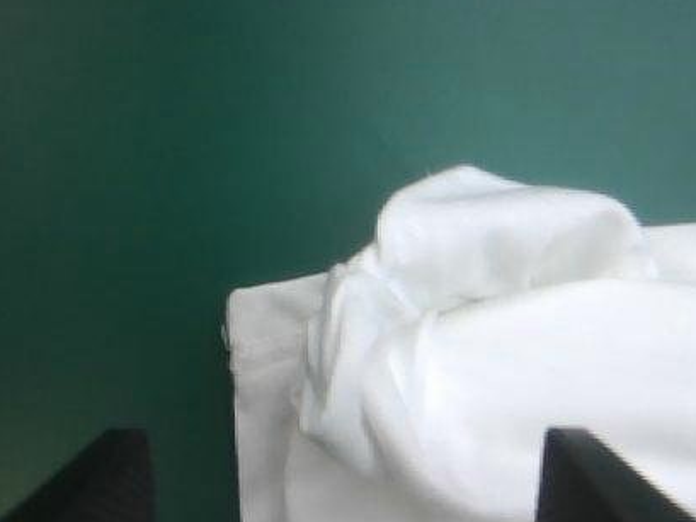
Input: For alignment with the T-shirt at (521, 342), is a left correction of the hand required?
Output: No
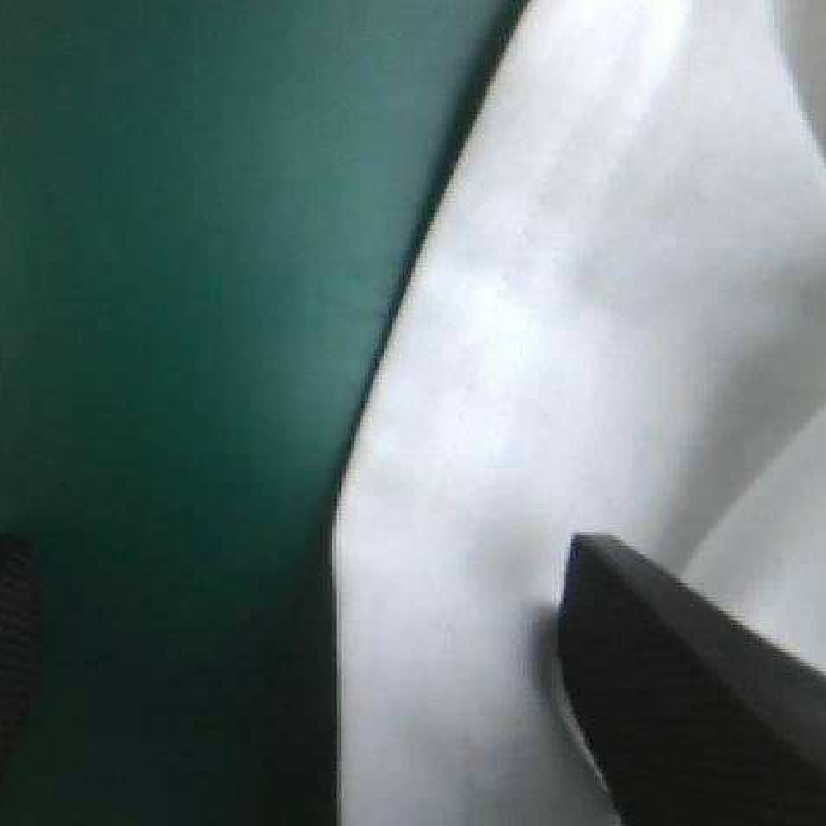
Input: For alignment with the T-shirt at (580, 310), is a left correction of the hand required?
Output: No
